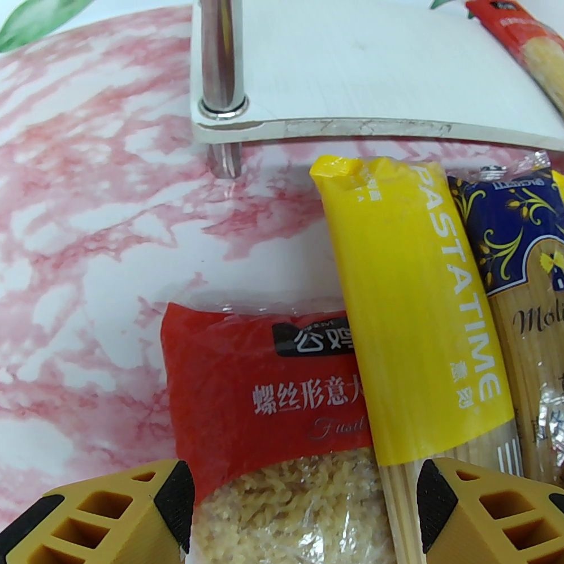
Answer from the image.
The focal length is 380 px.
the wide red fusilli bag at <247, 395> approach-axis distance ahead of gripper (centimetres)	6.7
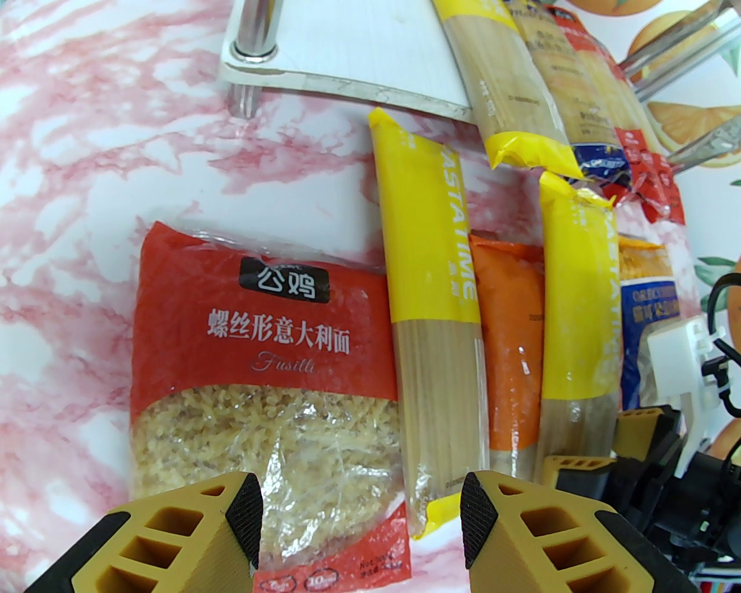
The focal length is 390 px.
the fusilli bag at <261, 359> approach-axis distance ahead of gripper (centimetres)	8.7
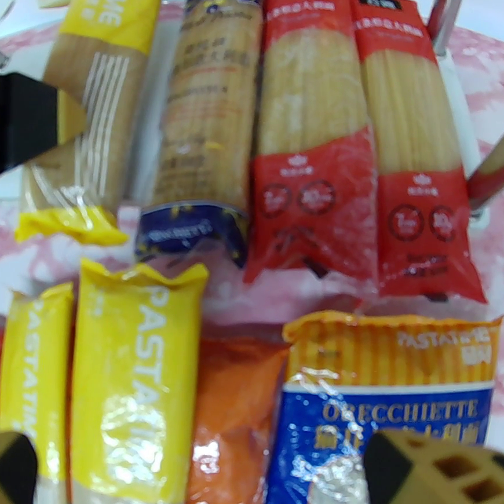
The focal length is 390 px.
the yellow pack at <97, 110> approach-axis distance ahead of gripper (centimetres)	20.5
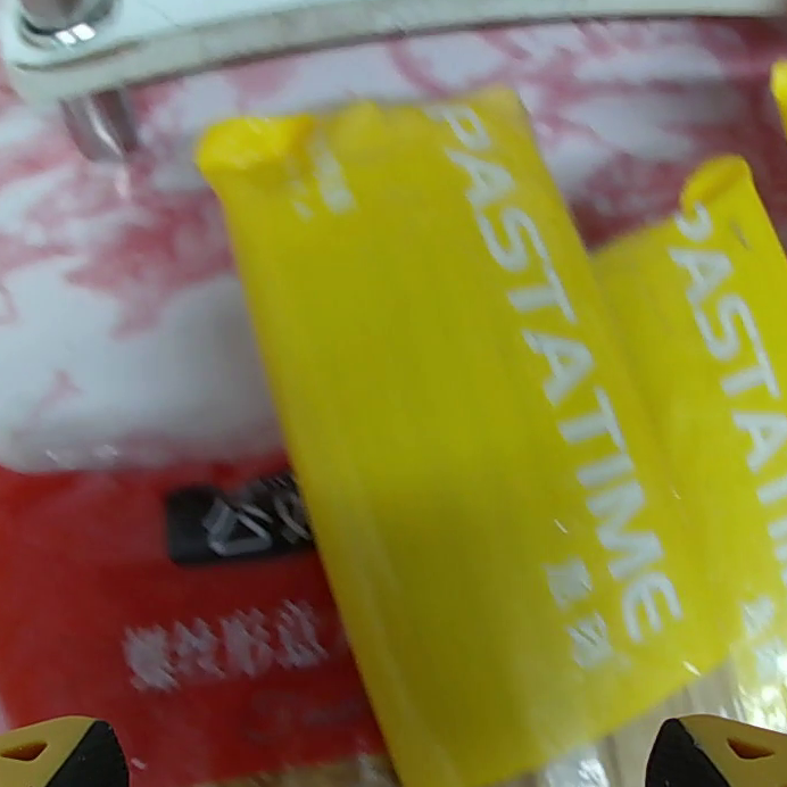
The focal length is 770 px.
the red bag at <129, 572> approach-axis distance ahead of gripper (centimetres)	6.4
